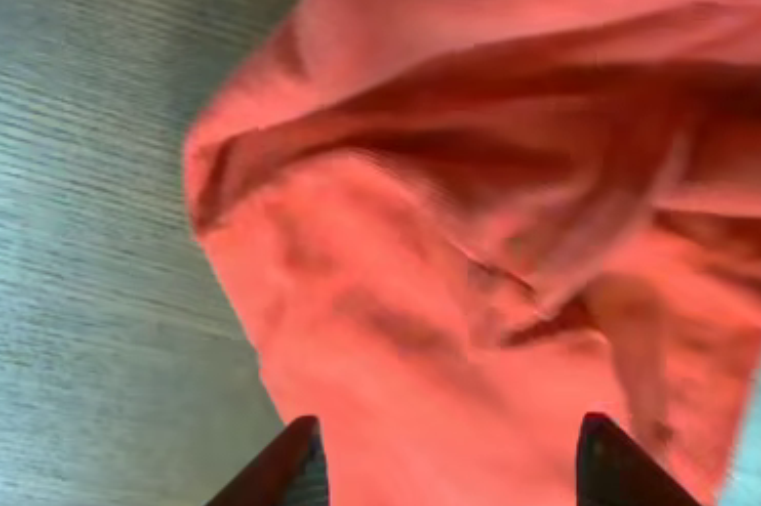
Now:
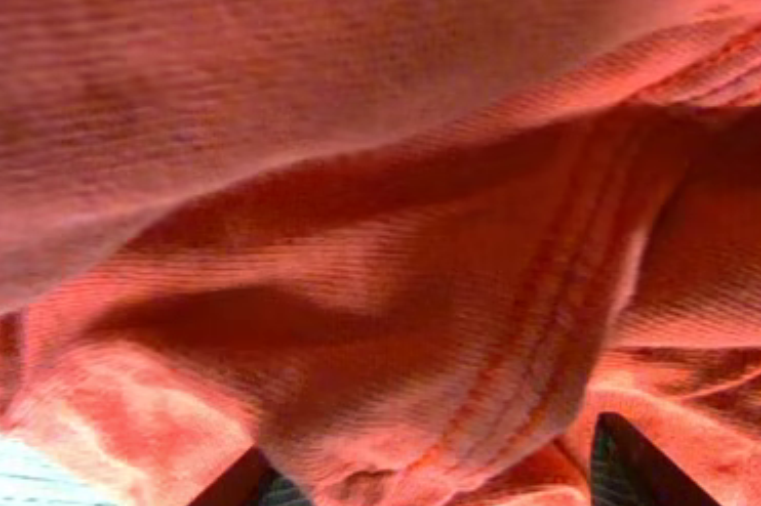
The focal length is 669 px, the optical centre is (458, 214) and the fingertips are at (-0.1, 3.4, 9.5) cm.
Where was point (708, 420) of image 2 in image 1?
[704, 283]
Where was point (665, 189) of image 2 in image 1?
[701, 114]
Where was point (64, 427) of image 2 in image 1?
[252, 234]
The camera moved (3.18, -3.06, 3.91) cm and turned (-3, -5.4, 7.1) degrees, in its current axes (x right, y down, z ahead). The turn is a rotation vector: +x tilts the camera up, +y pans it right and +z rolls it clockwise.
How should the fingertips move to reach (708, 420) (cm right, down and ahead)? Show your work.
In image 1: (704, 283)
Lens distortion: small
Without the rotation = (704, 283) rotated by (3, 5.4, -7.1) degrees = (782, 214)
Disparity in y = 214 − 420 = -206 px
Pixels from centre = 214 − 214 = 0 px
Depth = (focal length × move down − pixels from centre × move ahead) / disparity = (669 × (-3.06) − 0 × 3.91) / (-206) = (-2047.14 − 0) / (-206) = -2047.14 / (-206) = 9.9 cm
Right of the camera = (x − centre x) × depth / focal length = (708 − 458) × 9.9 / 669 = 3.7 cm
Down from the camera = (y − centre y) × depth / focal length = (420 − 214) × 9.9 / 669 = 3.0 cm
Offset = (right, down, depth) − fingertips = (3.7, 3.0, 9.9) − (-0.1, 3.4, 9.5) = (3.8, -0.4, 0.4) cm
Between the fingers? maybe
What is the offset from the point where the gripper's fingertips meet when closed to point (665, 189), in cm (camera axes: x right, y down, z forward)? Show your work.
In image 1: (701, 114)
Lens distortion: small
Without the rotation = (701, 114) rotated by (3, 5.4, -7.1) degrees = (761, 38)
Disparity in y = 38 − 189 = -151 px
Pixels from centre = 38 − 214 = -176 px
Depth = (focal length × move down − pixels from centre × move ahead) / disparity = (669 × (-3.06) − (-176) × 3.91) / (-151) = (-2047.14 − (-688.16)) / (-151) = -1358.98 / (-151) = 9.0 cm
Right of the camera = (x − centre x) × depth / focal length = (665 − 458) × 9.0 / 669 = 2.8 cm
Down from the camera = (y − centre y) × depth / focal length = (189 − 214) × 9.0 / 669 = -0.3 cm
Offset = (right, down, depth) − fingertips = (2.8, -0.3, 9.0) − (-0.1, 3.4, 9.5) = (2.9, -3.7, -0.5) cm
Between the fingers? no
